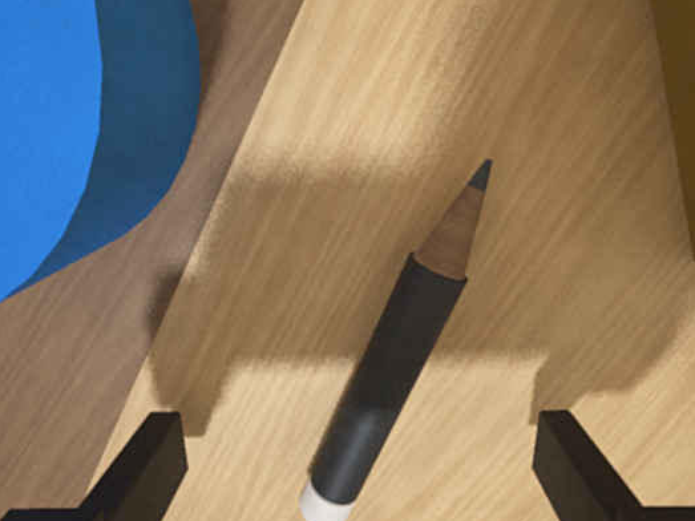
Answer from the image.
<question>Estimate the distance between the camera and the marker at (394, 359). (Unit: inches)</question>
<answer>4.6 inches.</answer>
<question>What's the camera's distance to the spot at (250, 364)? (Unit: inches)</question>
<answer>5.4 inches.</answer>
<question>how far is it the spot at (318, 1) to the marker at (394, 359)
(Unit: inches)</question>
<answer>3.7 inches.</answer>
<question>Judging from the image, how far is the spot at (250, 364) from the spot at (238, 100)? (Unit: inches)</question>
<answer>3.1 inches.</answer>
